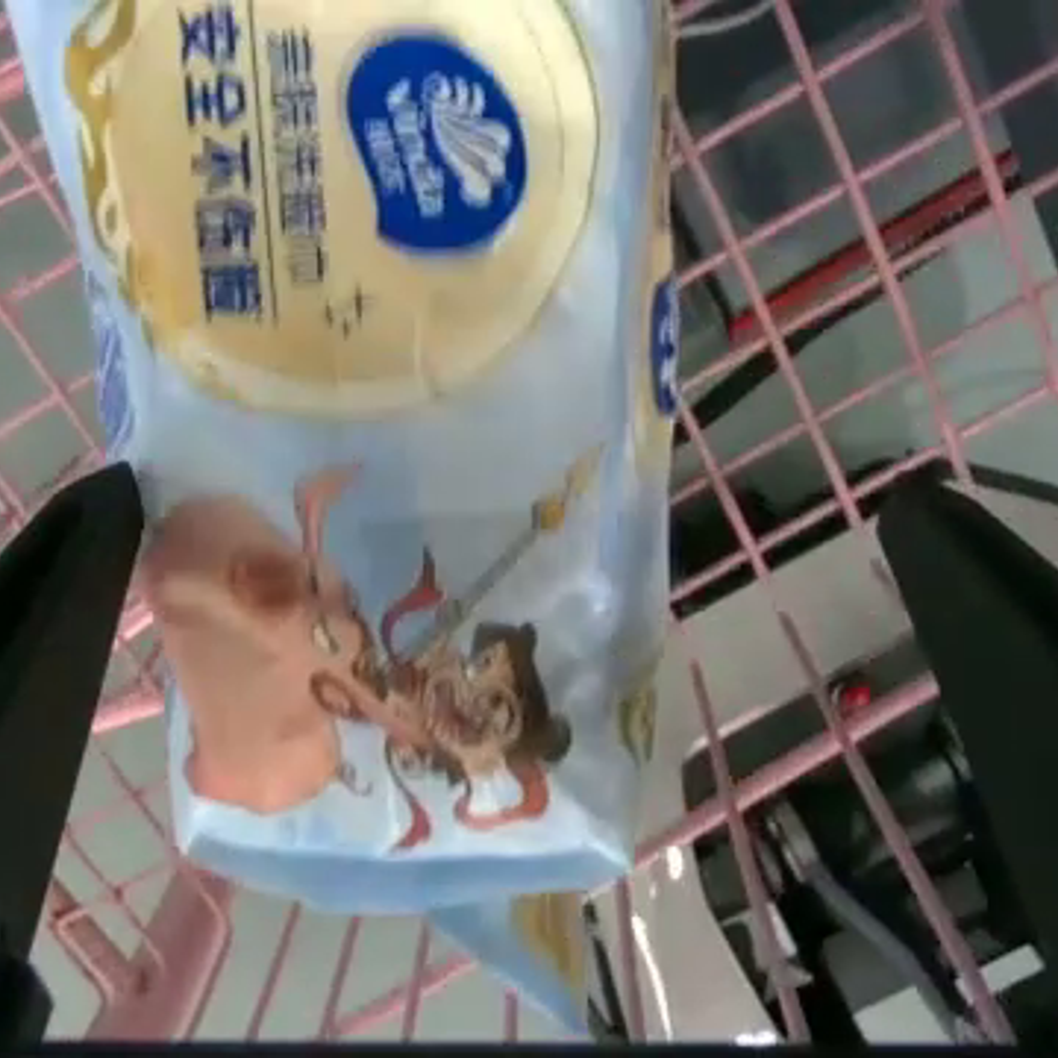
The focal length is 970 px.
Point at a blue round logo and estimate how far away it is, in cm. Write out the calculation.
Location: (436, 127)
Edge pixels: (362, 162), (518, 120)
Span in pixels = √((518 − 362)² + (162 − 120)²) = 162 px
True span ≈ 1.7 cm
Depth = focal length × true span ÷ span in pixels = 970 × 1.7 ÷ 162 = 10.2 cm
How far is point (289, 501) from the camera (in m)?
0.112
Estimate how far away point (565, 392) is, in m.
0.111
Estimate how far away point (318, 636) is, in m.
0.117
